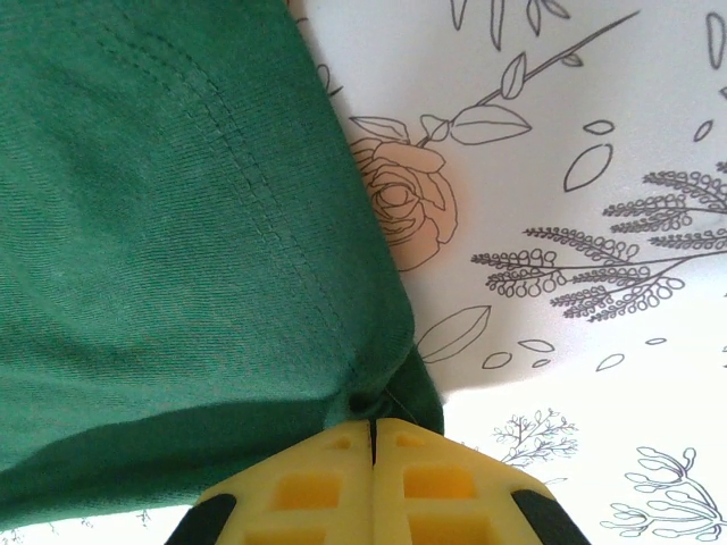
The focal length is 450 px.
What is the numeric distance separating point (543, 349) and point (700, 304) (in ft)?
0.09

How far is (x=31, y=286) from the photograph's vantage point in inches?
3.95

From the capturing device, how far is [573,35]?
0.198 ft

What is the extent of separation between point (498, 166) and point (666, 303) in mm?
39

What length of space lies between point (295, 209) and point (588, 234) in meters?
0.05

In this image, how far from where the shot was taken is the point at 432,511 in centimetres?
5.8

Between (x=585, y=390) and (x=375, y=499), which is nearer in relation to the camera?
(x=375, y=499)

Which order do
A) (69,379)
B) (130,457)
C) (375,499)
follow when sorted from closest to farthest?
(375,499), (69,379), (130,457)

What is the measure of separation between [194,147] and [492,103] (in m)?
0.05

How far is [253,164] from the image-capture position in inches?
2.99

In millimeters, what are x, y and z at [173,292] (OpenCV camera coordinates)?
(-40, 4, 91)

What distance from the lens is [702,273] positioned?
0.07m

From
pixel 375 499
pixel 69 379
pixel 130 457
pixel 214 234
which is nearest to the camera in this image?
pixel 375 499

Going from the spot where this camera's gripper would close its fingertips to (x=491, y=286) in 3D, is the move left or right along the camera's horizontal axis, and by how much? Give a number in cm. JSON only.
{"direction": "right", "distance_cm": 2.2}

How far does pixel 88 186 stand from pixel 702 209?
4.21 inches

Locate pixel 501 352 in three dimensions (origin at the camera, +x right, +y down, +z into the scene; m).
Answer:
(0.028, 0.016, 0.091)

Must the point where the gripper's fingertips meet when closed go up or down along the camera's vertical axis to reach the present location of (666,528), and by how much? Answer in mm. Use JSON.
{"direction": "down", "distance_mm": 27}

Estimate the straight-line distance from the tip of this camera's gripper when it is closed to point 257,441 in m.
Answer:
0.04

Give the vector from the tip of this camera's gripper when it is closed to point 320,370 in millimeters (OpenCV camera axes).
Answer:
(-11, -15, 1)

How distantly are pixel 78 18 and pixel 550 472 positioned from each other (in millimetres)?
131

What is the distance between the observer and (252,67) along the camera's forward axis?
0.07 meters

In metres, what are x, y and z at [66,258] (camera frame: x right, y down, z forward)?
(-0.064, -0.003, 0.093)

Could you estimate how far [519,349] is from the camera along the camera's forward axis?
89 mm

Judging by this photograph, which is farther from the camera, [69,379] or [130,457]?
[130,457]

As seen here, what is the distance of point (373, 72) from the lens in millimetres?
68

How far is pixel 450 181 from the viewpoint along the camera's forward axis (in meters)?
0.07
